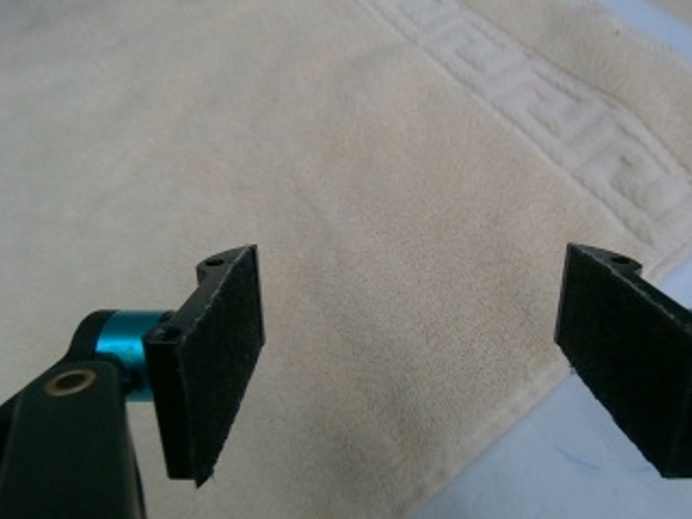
**Question:** Camera distance of the spot at pixel (526, 72)?
**Answer:** approximately 22.0 cm

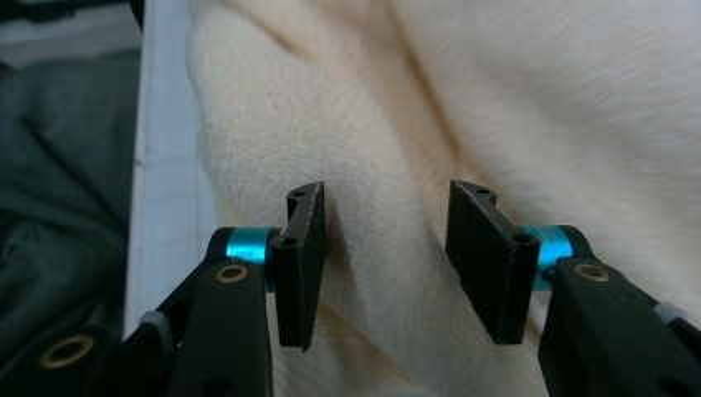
**Question:** Camera distance of the spot at pixel (242, 153)?
**Answer:** approximately 12.3 cm

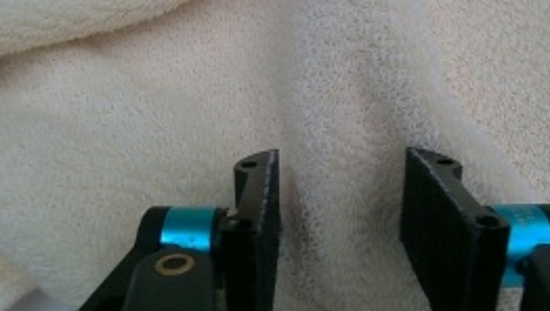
**Question:** Camera distance of the spot at pixel (181, 101)?
**Answer:** approximately 12.3 cm

